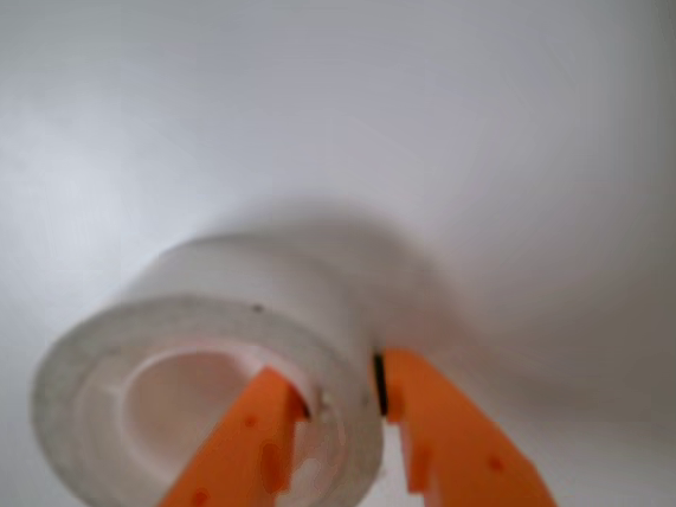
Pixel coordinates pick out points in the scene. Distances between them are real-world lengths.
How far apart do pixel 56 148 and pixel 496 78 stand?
13.1 centimetres

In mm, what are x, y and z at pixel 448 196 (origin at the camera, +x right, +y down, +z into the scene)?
(34, -18, 123)

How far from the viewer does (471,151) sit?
0.12 metres

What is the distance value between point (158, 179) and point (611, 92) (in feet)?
0.45

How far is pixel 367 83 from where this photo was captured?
4.58 inches

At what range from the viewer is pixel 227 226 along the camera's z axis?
0.420ft

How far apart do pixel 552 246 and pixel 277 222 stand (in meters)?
0.09

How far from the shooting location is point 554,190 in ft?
0.40

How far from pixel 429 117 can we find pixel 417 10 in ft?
0.09

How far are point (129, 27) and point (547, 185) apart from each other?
12.9cm

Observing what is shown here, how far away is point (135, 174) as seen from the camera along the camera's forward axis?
127 millimetres

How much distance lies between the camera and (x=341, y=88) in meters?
0.12

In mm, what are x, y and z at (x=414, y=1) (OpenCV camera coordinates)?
(21, -69, 111)

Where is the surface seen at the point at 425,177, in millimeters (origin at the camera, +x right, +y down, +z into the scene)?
(27, -23, 122)

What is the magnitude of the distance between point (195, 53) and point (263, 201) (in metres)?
0.04

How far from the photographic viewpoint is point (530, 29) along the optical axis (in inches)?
4.36

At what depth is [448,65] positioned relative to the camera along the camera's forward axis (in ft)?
0.37

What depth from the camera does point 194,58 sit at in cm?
11.7
